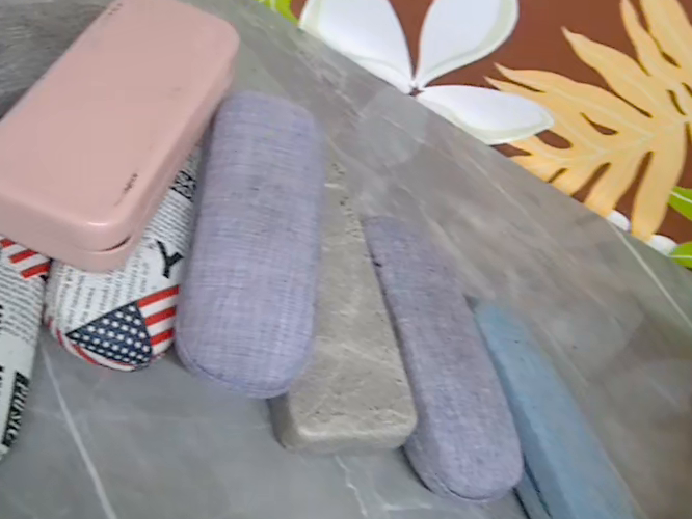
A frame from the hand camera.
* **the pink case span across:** 2.9 in
